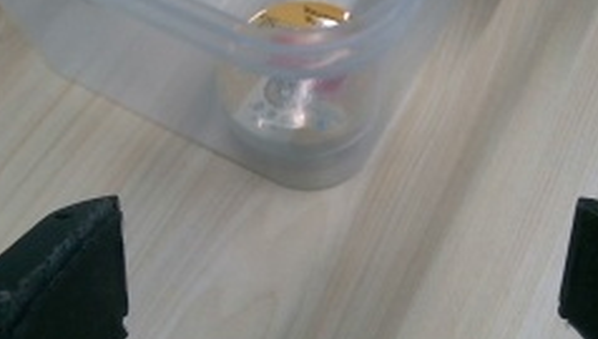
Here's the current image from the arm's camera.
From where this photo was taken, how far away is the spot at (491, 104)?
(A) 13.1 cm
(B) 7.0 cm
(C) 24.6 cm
(C)
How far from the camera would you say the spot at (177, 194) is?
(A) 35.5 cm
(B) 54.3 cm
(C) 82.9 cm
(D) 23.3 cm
(D)
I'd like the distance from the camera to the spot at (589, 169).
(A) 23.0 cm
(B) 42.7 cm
(A)
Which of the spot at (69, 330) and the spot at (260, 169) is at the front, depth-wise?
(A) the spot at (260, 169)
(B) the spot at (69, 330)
(B)
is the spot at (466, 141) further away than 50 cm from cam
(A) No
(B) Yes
(A)
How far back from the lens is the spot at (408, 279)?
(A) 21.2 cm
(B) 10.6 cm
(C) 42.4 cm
(A)
